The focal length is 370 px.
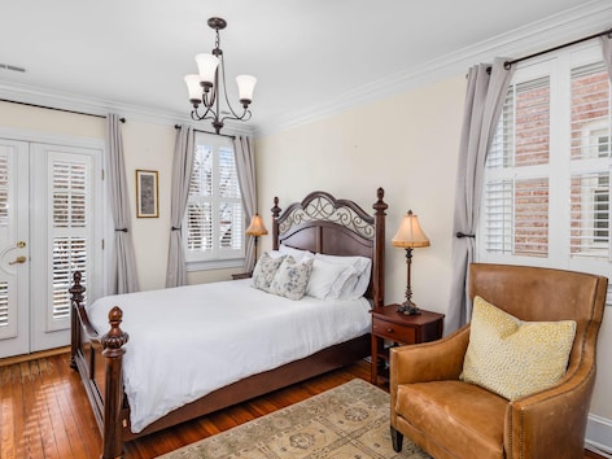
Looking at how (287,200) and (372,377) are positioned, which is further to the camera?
(287,200)

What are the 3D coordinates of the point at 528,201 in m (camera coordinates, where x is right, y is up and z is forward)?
(1.57, 0.20, 2.75)

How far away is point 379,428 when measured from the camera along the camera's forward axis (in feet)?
8.20

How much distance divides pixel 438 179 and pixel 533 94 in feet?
2.86

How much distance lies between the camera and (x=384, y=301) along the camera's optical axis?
355 cm

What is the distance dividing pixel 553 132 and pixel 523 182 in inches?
14.4

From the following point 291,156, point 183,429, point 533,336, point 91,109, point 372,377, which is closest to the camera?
point 533,336

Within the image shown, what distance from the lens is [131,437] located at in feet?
6.96

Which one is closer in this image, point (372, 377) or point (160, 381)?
point (160, 381)

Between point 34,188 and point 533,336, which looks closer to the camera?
point 533,336

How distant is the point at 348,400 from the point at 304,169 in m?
2.64

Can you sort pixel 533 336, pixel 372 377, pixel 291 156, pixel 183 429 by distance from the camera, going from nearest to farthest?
pixel 533 336
pixel 183 429
pixel 372 377
pixel 291 156

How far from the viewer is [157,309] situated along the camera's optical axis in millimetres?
2890

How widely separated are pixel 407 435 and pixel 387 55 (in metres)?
2.74

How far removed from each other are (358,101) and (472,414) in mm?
2965

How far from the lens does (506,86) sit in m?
2.78

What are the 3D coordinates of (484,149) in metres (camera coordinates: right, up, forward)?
(1.31, 0.59, 2.82)

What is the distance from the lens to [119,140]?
401 centimetres

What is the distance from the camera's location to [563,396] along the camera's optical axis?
171 centimetres

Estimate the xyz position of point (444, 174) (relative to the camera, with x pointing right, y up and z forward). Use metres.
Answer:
(1.14, 0.46, 3.17)

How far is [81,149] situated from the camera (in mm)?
3837

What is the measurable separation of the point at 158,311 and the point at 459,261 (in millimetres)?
2348

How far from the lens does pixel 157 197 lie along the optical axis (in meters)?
4.35
